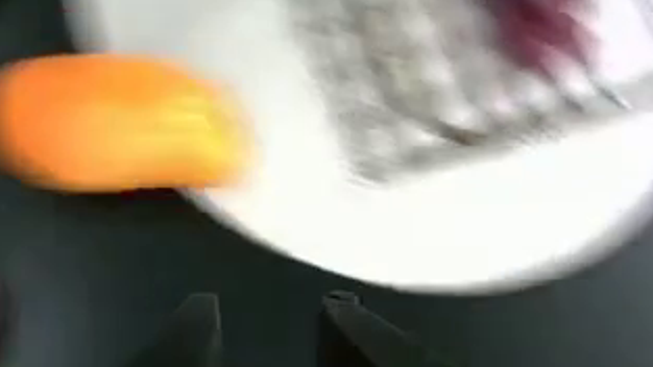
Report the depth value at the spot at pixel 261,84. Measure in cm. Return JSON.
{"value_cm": 36.2}
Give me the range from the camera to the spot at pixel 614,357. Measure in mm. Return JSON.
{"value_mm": 367}
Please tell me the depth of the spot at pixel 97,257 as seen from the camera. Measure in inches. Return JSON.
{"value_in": 12.3}
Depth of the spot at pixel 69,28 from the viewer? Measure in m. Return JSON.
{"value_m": 0.345}
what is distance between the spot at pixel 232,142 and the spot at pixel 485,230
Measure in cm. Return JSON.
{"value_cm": 14.7}
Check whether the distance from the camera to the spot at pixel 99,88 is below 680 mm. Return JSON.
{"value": true}
